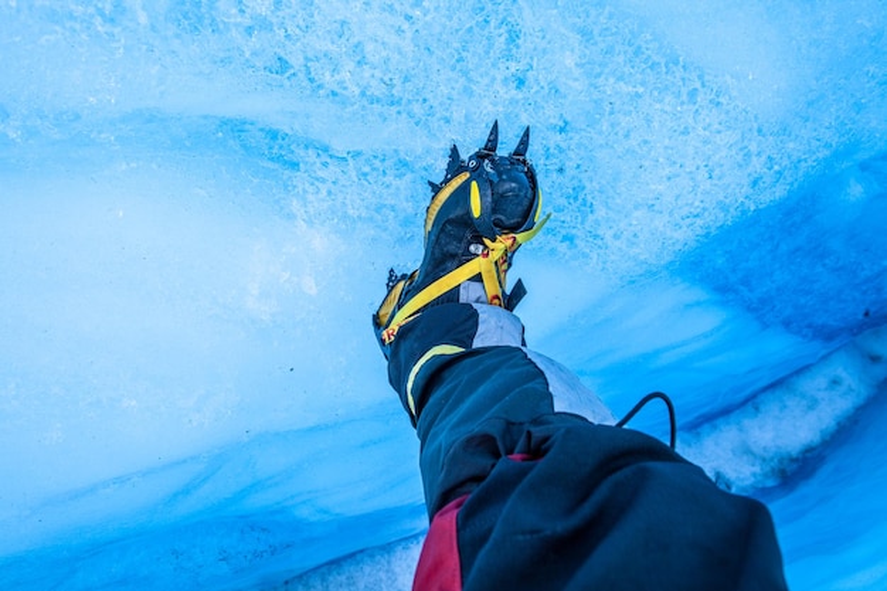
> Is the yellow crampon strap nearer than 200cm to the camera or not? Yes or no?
Yes.
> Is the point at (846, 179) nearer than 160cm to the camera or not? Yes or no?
Yes.
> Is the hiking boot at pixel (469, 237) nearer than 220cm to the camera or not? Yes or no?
Yes.
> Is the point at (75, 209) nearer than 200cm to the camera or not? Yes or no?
Yes.
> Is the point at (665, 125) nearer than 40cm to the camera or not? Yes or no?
No.
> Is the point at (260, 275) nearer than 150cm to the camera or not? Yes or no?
Yes.
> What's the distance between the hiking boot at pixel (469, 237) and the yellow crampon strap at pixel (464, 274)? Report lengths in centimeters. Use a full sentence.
The hiking boot at pixel (469, 237) and the yellow crampon strap at pixel (464, 274) sit about 5cm from each other.
